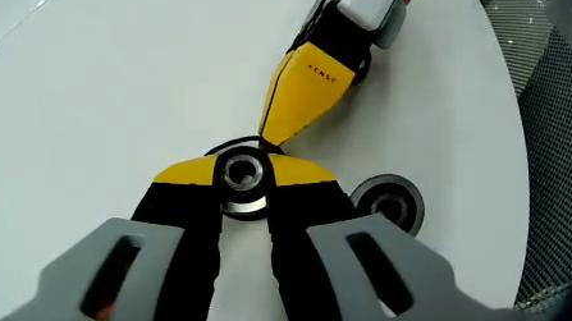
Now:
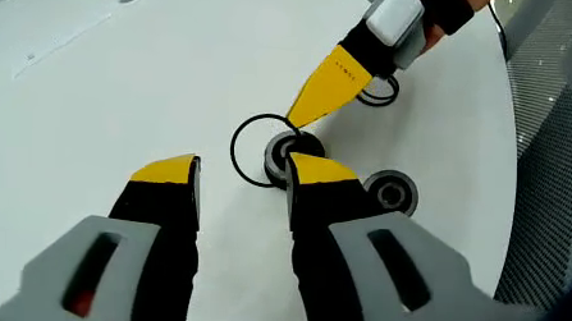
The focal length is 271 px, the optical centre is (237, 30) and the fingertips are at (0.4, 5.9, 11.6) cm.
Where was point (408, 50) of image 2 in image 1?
[390, 28]
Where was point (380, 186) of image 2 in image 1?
[374, 198]
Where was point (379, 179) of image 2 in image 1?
[372, 189]
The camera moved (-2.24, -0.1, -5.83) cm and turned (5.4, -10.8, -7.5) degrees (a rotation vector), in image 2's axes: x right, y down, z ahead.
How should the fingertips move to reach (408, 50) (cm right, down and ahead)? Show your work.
In image 1: (390, 28)
Lens distortion: too large to triangulate
Estimated depth ~ 13.9 cm
Right of the camera ~ 10.3 cm
Down from the camera ~ 1.2 cm
From the fingertips = (right, down, depth) - fingertips = (10.3, 1.2, 13.9) - (0.4, 5.9, 11.6) = (9.9, -4.7, 2.3) cm
Between the fingers? no
